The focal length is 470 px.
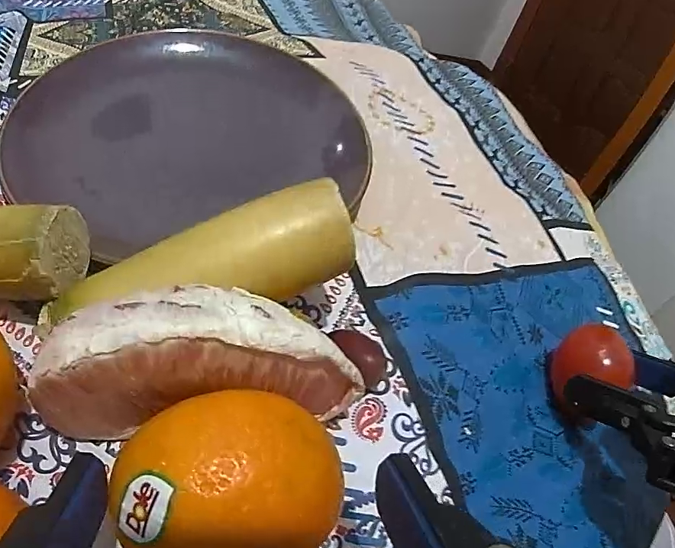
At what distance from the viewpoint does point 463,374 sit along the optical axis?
200 mm

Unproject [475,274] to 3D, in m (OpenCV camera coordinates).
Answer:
(0.076, -0.001, 0.250)

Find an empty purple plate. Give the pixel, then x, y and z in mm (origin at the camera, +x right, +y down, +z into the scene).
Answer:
[182, 129], at (-81, -82, 240)

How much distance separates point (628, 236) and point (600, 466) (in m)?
1.242

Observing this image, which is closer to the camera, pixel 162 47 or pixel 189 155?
pixel 189 155

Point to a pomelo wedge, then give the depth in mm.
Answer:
(188, 354), 114 mm

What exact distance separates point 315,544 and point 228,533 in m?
0.025

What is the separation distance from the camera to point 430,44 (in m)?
1.923

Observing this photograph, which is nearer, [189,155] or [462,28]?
[189,155]

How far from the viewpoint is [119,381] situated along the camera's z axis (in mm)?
111

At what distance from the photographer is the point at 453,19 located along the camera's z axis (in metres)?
1.841

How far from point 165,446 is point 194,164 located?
0.167 meters

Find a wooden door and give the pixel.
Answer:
(624, 1)

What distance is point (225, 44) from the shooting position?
27.4 cm

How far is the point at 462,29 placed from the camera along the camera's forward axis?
1.918 meters

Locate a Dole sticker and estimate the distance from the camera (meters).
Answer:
[145,509], 0.087 meters

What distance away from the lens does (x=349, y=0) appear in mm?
491

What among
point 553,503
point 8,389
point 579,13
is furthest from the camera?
point 579,13

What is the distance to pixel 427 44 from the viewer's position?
6.309 ft

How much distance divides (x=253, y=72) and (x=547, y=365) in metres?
0.239

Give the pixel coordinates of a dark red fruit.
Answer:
(360, 350)

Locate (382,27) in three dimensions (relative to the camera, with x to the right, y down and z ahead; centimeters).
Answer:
(6.4, -28.7, 49.2)
